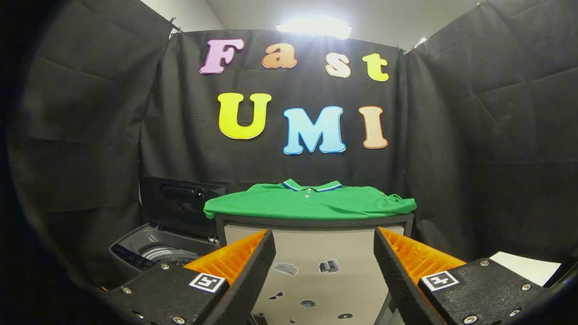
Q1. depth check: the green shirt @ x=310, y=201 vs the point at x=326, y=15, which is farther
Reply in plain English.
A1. The point at x=326, y=15 is more distant.

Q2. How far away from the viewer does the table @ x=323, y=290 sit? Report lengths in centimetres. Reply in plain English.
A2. Its depth is about 35.3 cm.

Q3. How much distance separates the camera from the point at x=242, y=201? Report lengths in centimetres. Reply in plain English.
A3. Depth: 42.8 cm.

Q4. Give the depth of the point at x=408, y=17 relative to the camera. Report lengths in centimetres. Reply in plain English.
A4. Its depth is about 152.5 cm.

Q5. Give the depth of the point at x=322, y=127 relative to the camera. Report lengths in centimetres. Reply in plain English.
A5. 115.9 cm.

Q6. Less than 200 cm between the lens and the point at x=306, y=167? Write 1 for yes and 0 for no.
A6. 1

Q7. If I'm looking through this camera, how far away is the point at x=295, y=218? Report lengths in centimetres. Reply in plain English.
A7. Maybe 35.7 cm.

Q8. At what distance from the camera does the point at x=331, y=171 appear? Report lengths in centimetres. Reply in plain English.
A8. Its depth is about 115.9 cm.

